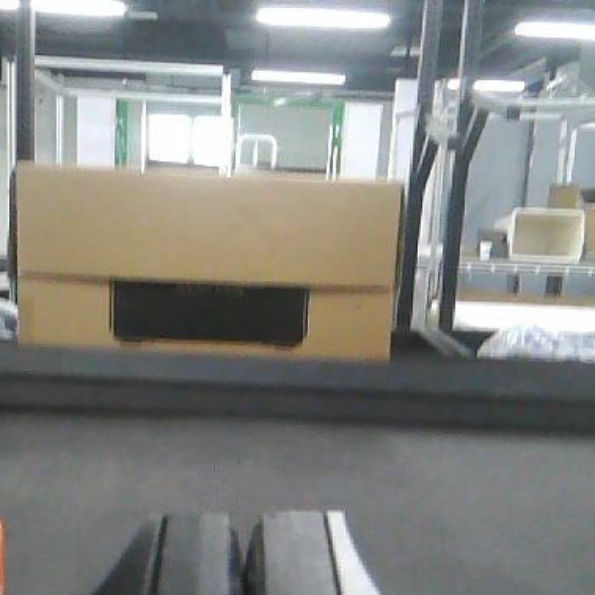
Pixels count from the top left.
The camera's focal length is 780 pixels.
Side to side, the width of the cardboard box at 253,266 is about 0.22 meters.
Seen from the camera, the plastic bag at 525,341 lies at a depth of 1.74 meters.
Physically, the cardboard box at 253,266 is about 0.47 meters in length.
